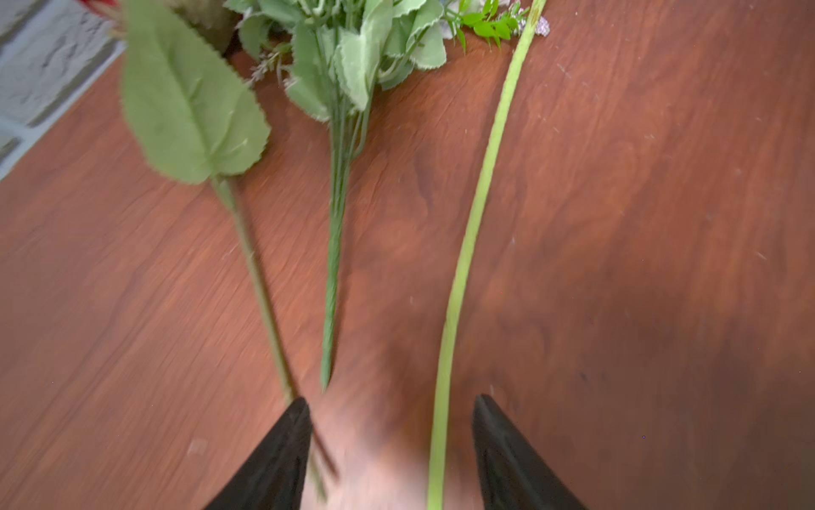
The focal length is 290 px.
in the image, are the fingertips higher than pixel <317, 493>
yes
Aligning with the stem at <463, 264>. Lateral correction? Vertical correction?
right 0.040 m and up 0.012 m
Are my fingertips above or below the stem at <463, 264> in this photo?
below
